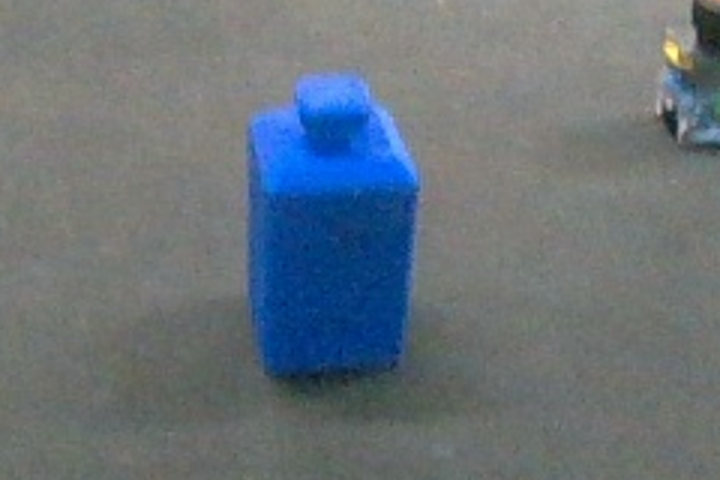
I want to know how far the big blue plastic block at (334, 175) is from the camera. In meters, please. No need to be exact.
0.36 m
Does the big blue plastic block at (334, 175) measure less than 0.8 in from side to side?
no
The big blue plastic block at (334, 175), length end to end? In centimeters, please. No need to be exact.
9 cm
